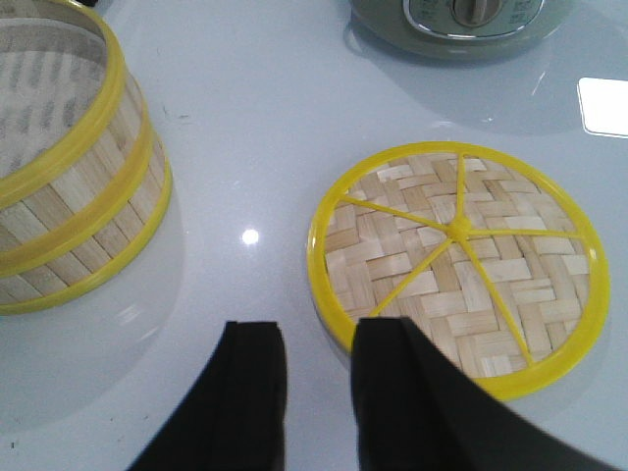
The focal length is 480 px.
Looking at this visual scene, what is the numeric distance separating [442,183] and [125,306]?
264 mm

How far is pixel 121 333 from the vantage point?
0.359 metres

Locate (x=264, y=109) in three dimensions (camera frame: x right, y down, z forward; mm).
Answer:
(-46, -114, 481)

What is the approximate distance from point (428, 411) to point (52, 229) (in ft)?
0.998

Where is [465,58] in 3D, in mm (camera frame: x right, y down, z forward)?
(152, -163, 479)

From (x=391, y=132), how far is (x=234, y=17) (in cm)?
24.8

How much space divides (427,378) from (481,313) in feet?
0.873

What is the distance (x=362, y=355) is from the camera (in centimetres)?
9.5

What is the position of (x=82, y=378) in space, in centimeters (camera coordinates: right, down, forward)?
(-16.0, 10.8, 34.2)

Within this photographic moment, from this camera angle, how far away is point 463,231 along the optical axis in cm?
34.8

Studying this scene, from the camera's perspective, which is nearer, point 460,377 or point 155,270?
point 460,377

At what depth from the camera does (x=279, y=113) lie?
18.79 inches

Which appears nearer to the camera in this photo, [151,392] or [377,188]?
[151,392]

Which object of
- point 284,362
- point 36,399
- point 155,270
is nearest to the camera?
point 284,362

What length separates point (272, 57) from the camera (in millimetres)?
523

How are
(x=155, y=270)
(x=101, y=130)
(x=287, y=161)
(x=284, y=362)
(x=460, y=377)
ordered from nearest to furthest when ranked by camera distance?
(x=460, y=377), (x=284, y=362), (x=101, y=130), (x=155, y=270), (x=287, y=161)

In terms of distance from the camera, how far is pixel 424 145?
0.423 meters

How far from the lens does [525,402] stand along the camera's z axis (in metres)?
0.325

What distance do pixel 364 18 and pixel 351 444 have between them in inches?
15.90

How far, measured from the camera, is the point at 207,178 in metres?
0.436

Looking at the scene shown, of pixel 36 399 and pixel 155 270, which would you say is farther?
pixel 155 270

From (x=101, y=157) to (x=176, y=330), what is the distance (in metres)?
0.134

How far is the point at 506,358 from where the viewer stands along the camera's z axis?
1.043 ft
